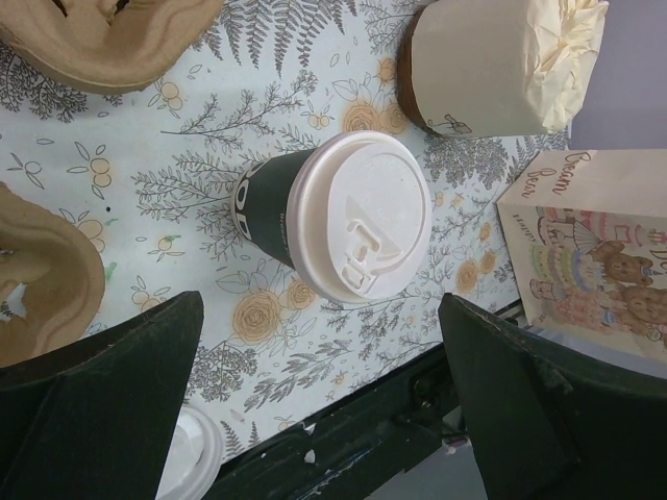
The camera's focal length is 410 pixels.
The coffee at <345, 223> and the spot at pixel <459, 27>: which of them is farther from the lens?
I think the spot at pixel <459, 27>.

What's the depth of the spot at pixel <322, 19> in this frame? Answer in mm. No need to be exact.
It's roughly 296 millimeters from the lens.

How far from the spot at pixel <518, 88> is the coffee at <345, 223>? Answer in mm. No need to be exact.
Around 175 millimeters, point to point.

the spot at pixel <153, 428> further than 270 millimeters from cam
no

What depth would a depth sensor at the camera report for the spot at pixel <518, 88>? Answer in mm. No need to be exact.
Close to 272 millimeters.

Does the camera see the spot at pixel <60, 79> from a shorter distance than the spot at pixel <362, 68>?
yes

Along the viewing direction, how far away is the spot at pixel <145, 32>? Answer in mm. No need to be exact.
Maybe 177 millimeters.

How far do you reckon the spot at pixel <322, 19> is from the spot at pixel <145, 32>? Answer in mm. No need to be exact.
Around 160 millimeters, point to point.

